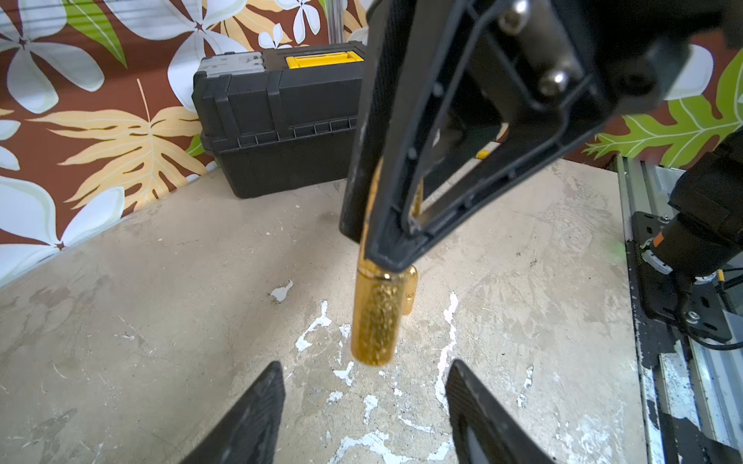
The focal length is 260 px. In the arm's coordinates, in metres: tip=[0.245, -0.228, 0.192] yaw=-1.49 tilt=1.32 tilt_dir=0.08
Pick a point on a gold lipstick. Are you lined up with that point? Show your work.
Gold lipstick: at (376, 321)
Where the gripper would land, going straight down: (369, 374)
Error right in the image ≈ 0.003 m
Error up in the image ≈ 0.009 m
Image right, in the arm's axes = (cos(yaw), sin(yaw)) = (cos(-1.49), sin(-1.49)) = (0.081, -0.997)
Image up, in the arm's axes = (-sin(yaw), cos(yaw)) = (0.997, 0.081)
Move = error right * image right + error up * image up = 0.003 * (0.081, -0.997) + 0.009 * (0.997, 0.081) = (0.009, -0.002) m
Goal = tip + move = (0.245, -0.228) + (0.009, -0.002) = (0.254, -0.230) m
Distance to move = sqrt(0.009^2 + (-0.002)^2) = 0.009 m
Lined up (within 0.02 m)? 0.009 < 0.02, so yes
